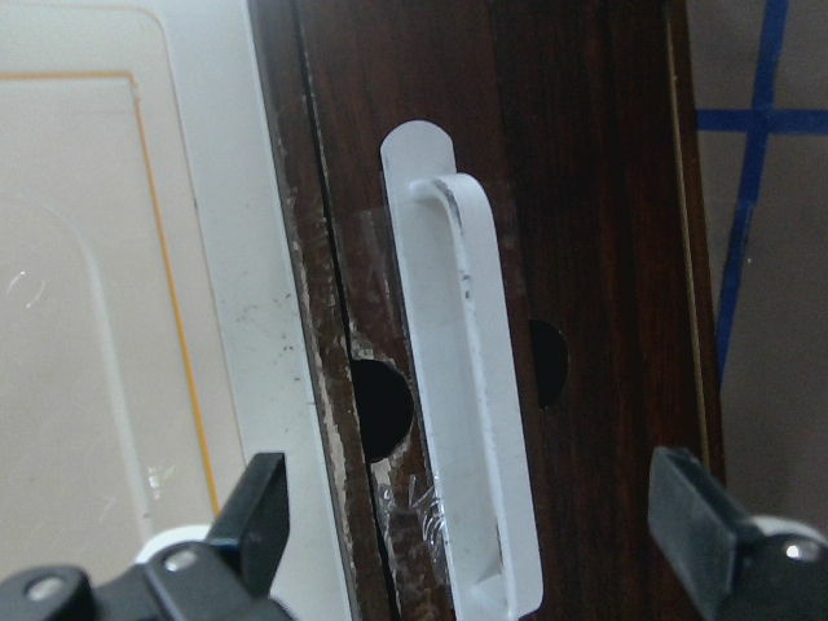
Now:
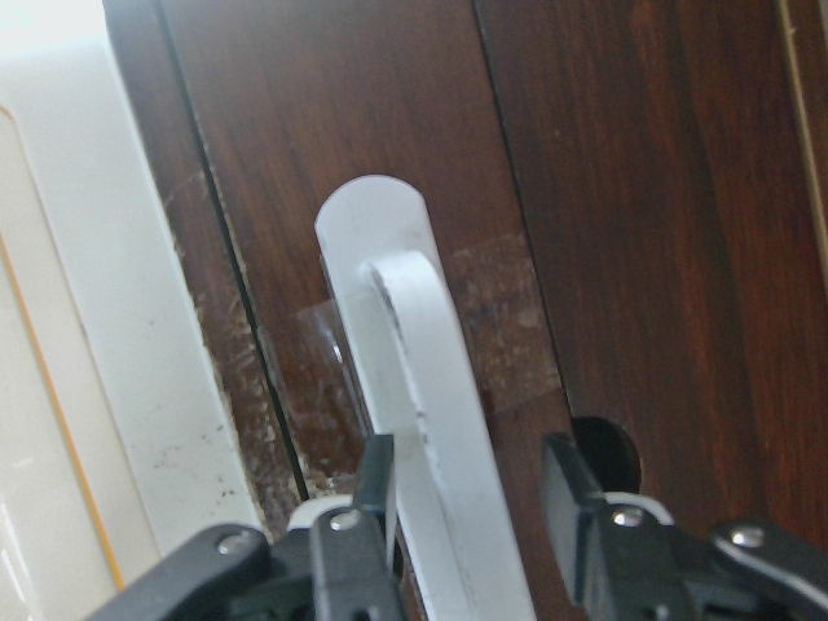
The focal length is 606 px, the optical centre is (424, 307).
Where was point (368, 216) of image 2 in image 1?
[416, 149]
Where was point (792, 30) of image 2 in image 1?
[675, 77]
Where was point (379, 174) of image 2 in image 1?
[426, 120]
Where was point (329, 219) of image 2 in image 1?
[391, 145]
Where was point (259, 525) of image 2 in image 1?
[310, 376]
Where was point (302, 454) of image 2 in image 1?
[352, 319]
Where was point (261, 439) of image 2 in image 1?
[325, 304]
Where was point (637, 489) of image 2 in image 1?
[566, 376]
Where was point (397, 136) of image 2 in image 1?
[437, 98]
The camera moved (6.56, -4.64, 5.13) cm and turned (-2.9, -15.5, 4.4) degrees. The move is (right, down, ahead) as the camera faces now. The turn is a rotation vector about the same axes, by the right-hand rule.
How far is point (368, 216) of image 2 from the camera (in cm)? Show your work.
In image 1: (416, 149)
Lens distortion: small
With the camera's turn undone = (416, 149) rotated by (2.9, 15.5, -4.4) degrees = (570, 105)
Shift in x = 570 − 368 = 202 px
Pixels from centre = 570 − 424 = 146 px
Depth = (focal length × move right − pixels from centre × move ahead) / shift = (606 × 6.56 − 146 × 5.13) / 202 = (3975.36 − 748.98) / 202 = 3226.38 / 202 = 16.0 cm
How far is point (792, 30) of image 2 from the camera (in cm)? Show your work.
In image 1: (675, 77)
Lens distortion: small
With the camera's turn undone = (675, 77) rotated by (2.9, 15.5, -4.4) degrees = (882, -31)
Shift in x = 882 − 792 = 90 px
Pixels from centre = 882 − 424 = 458 px
Depth = (focal length × move right − pixels from centre × move ahead) / shift = (606 × 6.56 − 458 × 5.13) / 90 = (3975.36 − 2349.54) / 90 = 1625.82 / 90 = 18.1 cm
